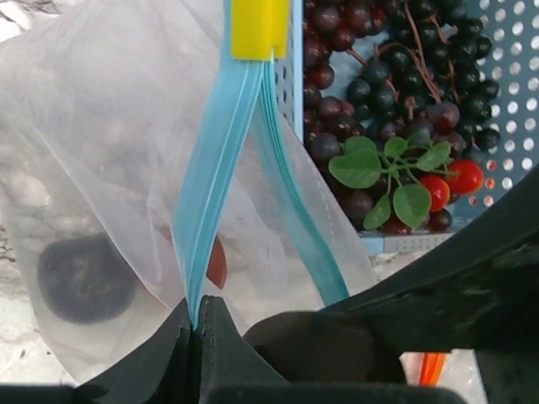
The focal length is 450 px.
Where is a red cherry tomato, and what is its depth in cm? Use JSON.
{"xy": [465, 180], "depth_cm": 31.5}
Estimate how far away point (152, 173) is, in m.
0.333
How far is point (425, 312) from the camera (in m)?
0.161
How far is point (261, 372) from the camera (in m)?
0.084
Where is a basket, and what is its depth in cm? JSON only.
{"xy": [522, 17], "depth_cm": 33.9}
